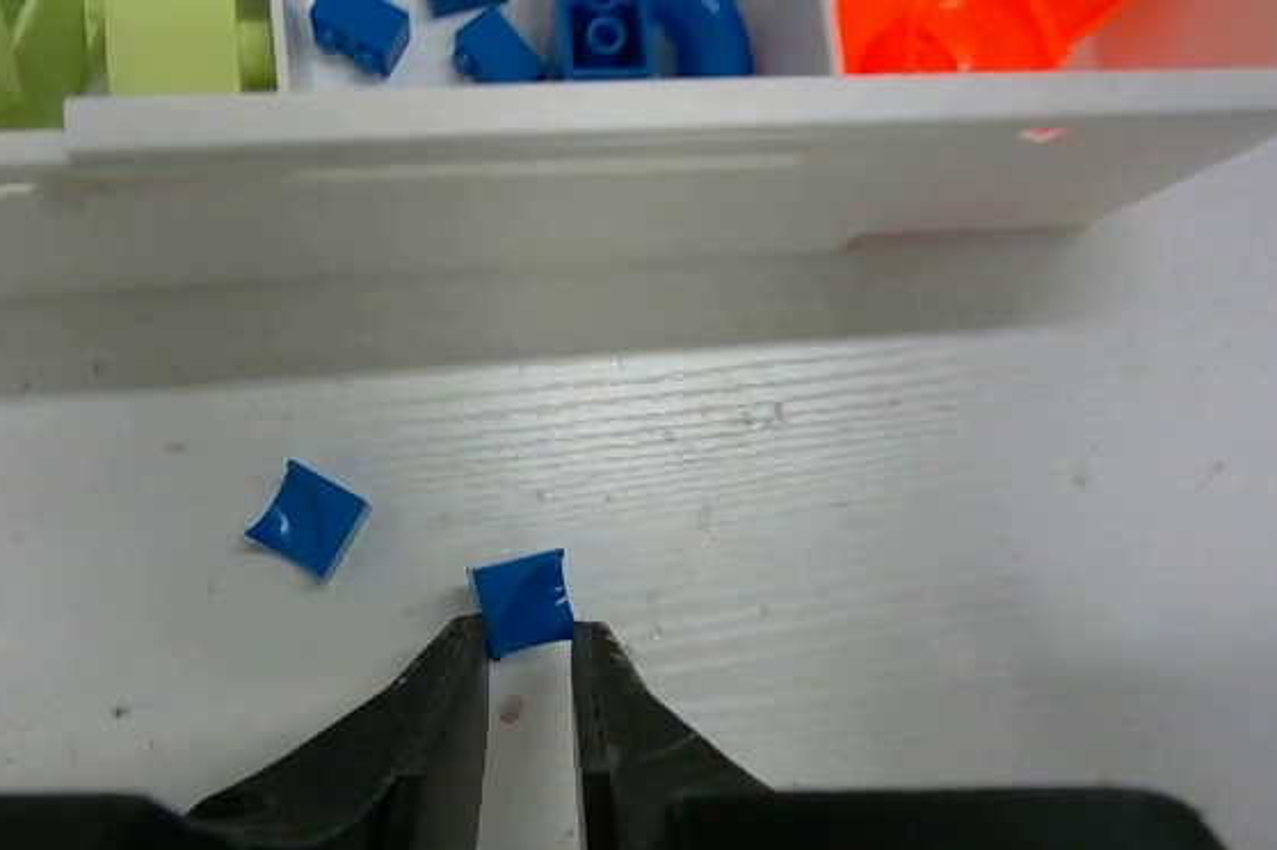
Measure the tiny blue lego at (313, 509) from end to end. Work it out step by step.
Physical span ≈ 1.6 cm
Edges: (286, 557), (330, 482)
Span in pixels = √((330 - 286)² + (557 - 482)²) = 87 px
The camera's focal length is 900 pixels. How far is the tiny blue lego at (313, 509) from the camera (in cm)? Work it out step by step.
Distance = focal length × physical span / span in pixels = 900 × 1.6 / 87 = 16.6 cm
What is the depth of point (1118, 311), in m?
0.193
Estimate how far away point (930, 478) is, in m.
0.184
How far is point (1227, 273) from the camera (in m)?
0.197
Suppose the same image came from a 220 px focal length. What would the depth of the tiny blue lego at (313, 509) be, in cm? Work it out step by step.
Distance = focal length × physical span / span in pixels = 220 × 1.6 / 87 = 4.0 cm
